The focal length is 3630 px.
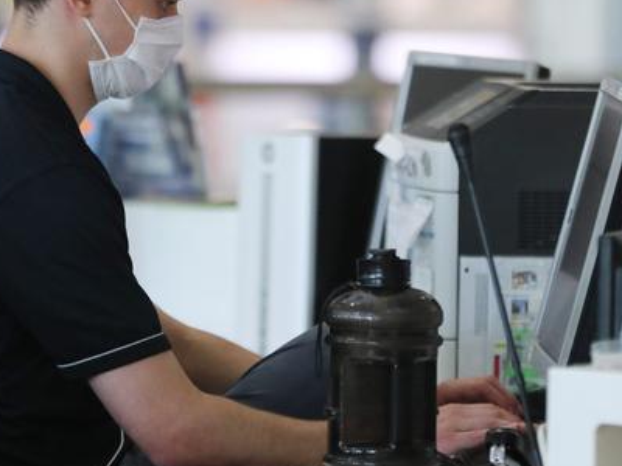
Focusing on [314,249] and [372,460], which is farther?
[314,249]

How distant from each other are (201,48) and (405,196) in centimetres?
1006

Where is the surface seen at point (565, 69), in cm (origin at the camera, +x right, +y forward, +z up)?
(113, 1607, 73)

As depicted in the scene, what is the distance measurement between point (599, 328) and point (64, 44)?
4.22 feet

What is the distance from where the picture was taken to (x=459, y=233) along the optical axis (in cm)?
507

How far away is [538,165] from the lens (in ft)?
16.9

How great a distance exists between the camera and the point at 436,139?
210 inches

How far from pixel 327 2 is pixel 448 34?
0.62 m

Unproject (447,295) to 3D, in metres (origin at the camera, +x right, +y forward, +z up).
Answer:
(0.19, 5.06, -0.09)

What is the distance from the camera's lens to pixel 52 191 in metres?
4.12

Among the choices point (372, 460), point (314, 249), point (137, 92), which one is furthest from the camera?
point (314, 249)

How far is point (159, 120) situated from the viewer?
907 centimetres

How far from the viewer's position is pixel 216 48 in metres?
15.5

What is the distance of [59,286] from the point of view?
4086mm

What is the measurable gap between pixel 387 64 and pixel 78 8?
11.2 metres

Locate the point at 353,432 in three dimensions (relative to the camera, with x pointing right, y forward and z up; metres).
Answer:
(0.05, 3.97, -0.22)

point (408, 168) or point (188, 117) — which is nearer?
point (408, 168)

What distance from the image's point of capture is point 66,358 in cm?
411

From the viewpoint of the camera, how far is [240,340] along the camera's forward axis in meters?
8.14

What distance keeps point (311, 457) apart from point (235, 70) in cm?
1129

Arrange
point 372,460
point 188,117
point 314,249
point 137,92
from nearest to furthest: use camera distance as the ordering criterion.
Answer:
point 372,460 < point 137,92 < point 314,249 < point 188,117

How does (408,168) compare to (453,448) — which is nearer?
(453,448)

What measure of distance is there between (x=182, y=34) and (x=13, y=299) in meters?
0.86
